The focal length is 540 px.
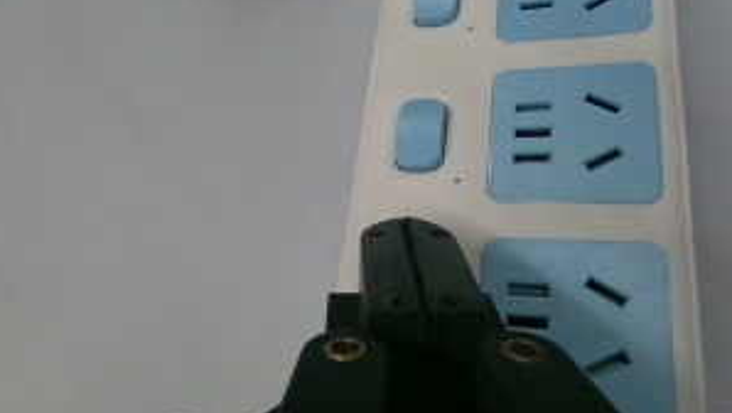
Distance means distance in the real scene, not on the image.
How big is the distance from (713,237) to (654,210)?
0.035 m

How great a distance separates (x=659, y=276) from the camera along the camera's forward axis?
10.0 cm

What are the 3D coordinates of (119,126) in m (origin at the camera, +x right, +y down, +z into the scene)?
(-0.092, -0.030, 0.197)

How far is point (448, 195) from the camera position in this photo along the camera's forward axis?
11.8 cm

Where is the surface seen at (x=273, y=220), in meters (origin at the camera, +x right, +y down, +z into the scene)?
(-0.028, 0.004, 0.161)

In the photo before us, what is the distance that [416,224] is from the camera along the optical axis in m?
0.111

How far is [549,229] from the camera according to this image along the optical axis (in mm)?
109

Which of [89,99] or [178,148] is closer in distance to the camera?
[178,148]

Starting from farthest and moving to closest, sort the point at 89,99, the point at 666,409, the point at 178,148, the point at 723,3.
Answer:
the point at 89,99 > the point at 178,148 > the point at 723,3 > the point at 666,409

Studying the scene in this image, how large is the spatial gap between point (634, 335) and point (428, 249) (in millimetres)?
43

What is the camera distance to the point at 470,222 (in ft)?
0.375

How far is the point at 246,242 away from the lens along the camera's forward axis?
161 mm

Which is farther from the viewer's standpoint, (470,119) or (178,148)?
(178,148)

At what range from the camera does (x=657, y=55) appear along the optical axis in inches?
4.66

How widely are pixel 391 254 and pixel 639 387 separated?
0.050 meters

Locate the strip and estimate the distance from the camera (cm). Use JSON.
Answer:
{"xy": [381, 175], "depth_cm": 12.5}

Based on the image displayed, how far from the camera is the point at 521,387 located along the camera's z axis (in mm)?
63

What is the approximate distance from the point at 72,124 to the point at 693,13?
8.43 inches
